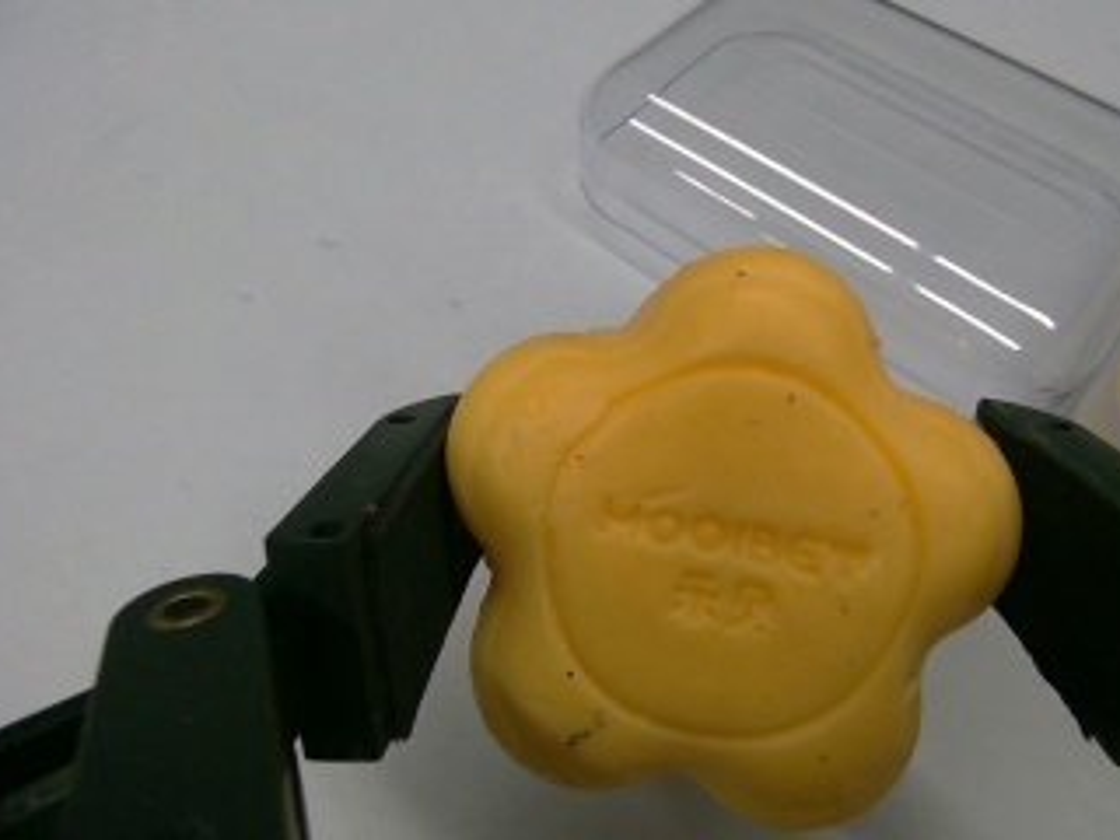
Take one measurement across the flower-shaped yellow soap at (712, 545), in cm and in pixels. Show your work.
Actual span ~ 5.2 cm
Edge pixels: (490, 572), (1018, 508)
Apparent span = sqrt((1018 - 490)**2 + (572 - 508)**2) = 532 px
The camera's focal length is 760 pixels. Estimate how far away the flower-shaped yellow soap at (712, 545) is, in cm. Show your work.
Depth = focal length * actual span / apparent span = 760 * 5.2 / 532 = 7.4 cm
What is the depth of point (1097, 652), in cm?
7.3
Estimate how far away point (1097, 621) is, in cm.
7.3
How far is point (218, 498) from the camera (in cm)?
14.5
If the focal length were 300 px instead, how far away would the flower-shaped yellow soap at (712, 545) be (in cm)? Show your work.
Depth = focal length * actual span / apparent span = 300 * 5.2 / 532 = 2.9 cm
